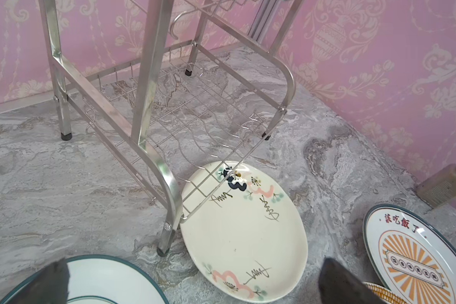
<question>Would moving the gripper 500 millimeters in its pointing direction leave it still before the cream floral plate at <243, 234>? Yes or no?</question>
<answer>No.</answer>
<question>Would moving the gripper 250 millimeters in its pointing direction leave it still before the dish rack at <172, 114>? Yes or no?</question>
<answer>Yes.</answer>
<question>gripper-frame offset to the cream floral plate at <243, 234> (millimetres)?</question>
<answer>It's 80 millimeters right, 227 millimeters down and 220 millimeters forward in the gripper's frame.</answer>
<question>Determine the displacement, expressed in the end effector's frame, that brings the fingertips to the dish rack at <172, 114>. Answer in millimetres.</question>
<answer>Measured from the fingertips in the gripper frame, the dish rack at <172, 114> lies 38 millimeters left, 128 millimeters down and 415 millimeters forward.</answer>
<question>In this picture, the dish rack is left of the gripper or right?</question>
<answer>Easy: left.</answer>
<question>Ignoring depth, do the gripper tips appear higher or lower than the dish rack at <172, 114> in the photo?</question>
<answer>The gripper tips are lower in the photo.</answer>
